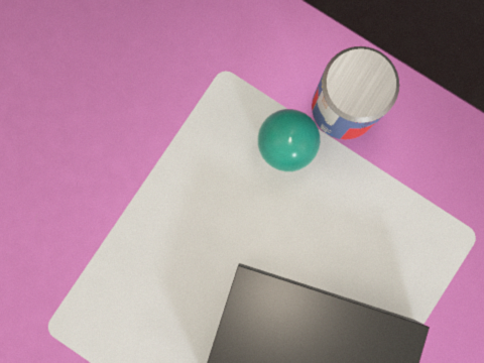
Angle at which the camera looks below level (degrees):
85
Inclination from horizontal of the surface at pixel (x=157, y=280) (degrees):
0
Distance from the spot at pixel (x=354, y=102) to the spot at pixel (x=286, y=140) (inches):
3.2
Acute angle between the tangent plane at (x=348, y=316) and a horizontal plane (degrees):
0
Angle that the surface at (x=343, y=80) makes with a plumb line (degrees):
90
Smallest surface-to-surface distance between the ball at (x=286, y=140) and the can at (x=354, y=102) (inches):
0.3
